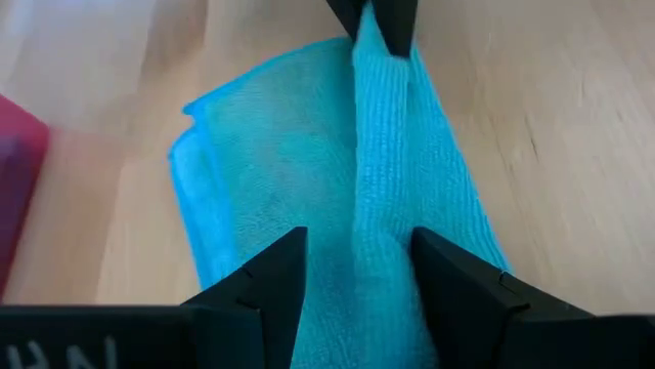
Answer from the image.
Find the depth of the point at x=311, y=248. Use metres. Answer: 0.124 metres
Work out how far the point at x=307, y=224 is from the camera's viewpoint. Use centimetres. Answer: 12.8 centimetres
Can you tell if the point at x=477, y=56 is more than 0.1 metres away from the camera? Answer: yes
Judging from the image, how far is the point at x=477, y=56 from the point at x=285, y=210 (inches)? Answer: 3.9 inches
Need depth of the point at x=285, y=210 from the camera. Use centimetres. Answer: 13.2 centimetres
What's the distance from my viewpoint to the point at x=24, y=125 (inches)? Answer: 7.9 inches
